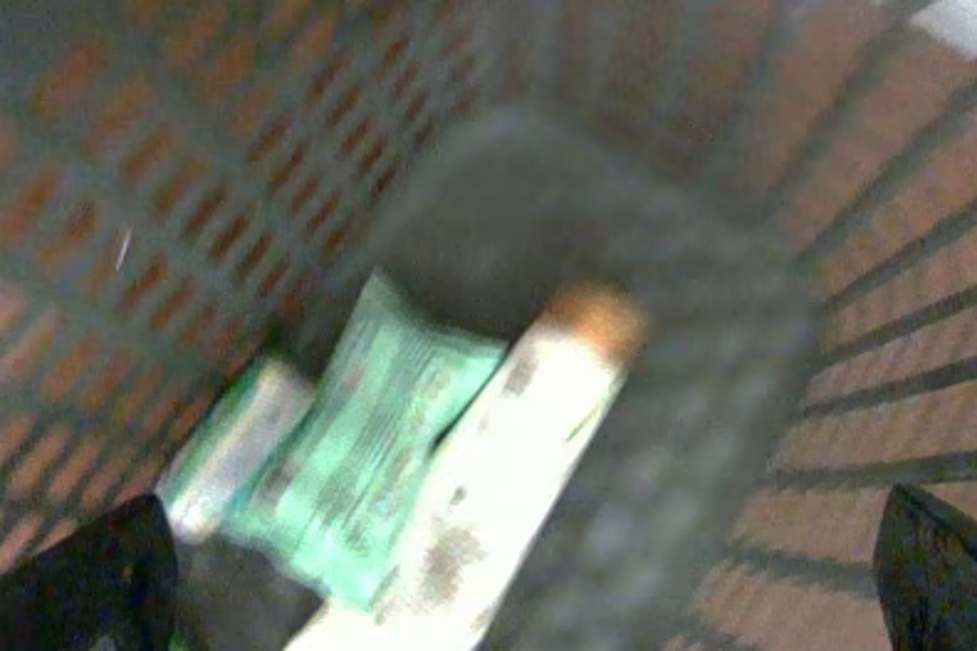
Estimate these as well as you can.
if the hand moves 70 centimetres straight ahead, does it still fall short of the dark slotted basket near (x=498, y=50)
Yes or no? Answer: No
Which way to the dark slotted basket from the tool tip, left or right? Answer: Left
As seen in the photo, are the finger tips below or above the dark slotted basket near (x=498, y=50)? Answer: Below
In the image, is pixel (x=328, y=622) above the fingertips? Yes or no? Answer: No
